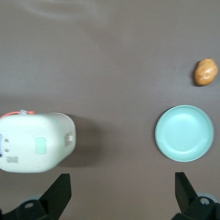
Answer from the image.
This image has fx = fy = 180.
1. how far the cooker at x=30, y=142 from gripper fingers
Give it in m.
0.414 m.
